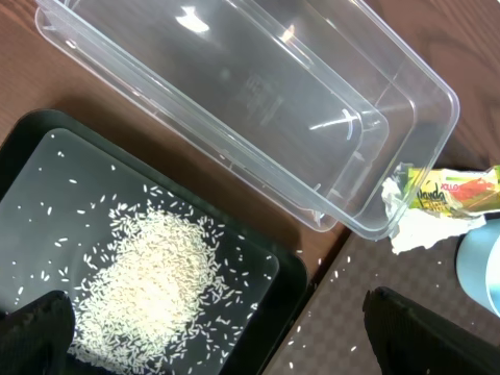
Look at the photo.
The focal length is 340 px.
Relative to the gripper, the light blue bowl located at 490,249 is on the right.
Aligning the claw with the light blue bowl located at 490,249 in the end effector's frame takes 28.5 cm to the right and 13.8 cm down.
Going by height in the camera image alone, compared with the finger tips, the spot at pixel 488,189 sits higher.
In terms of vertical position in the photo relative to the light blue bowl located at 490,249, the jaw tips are further down.
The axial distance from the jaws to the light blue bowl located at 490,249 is 21.4 cm.
